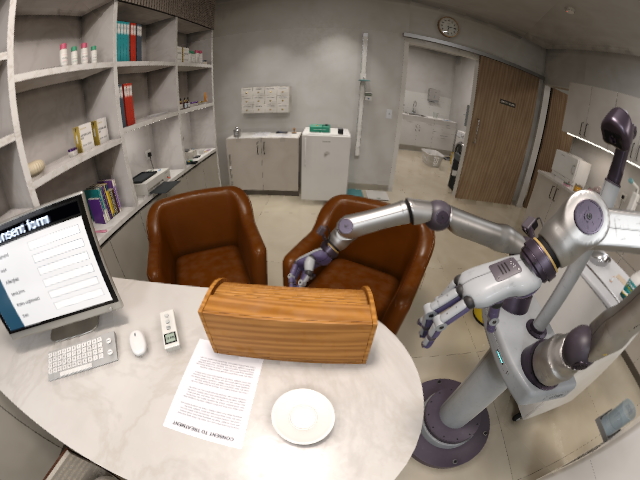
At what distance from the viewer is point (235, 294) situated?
0.668m

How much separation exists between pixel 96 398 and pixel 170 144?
2.225 meters

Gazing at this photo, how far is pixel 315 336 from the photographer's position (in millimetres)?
618

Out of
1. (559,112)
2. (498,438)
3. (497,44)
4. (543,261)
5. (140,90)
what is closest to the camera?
(543,261)

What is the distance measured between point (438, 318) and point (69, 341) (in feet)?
3.593

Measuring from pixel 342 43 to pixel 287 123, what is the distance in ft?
4.185

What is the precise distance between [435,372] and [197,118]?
10.976 feet

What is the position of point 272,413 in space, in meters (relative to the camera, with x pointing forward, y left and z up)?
(0.536, 0.111, -0.406)

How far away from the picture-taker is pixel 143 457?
1.275 feet

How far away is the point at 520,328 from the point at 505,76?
375.4 centimetres

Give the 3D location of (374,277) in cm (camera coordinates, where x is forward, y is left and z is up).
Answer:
(145.1, -29.9, -20.6)

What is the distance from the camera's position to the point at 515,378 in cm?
55.2

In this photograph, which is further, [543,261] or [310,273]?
[310,273]

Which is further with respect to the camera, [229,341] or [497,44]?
[497,44]

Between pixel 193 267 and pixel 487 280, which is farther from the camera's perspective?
pixel 193 267

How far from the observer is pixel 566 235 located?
0.761ft

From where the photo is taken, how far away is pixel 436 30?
8.158 feet

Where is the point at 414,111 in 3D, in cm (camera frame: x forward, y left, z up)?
(606.7, -241.0, 327.7)

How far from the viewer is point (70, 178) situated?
1.168 metres

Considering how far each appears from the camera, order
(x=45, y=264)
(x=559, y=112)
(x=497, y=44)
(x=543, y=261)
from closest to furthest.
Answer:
(x=543, y=261) < (x=45, y=264) < (x=497, y=44) < (x=559, y=112)

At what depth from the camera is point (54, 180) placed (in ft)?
3.382

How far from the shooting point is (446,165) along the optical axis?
5.343 meters

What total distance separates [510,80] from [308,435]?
4.375 metres
